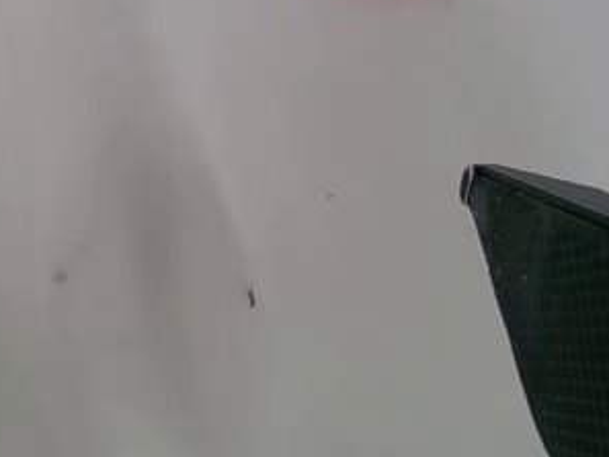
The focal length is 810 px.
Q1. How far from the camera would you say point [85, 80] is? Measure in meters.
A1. 0.20 meters

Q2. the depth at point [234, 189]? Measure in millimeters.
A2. 194 millimeters

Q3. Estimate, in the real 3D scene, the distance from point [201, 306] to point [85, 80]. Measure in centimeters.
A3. 7 centimeters

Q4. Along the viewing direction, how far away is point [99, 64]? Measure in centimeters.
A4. 21 centimeters

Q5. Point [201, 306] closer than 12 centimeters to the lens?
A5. No

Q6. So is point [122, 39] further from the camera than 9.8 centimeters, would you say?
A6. Yes

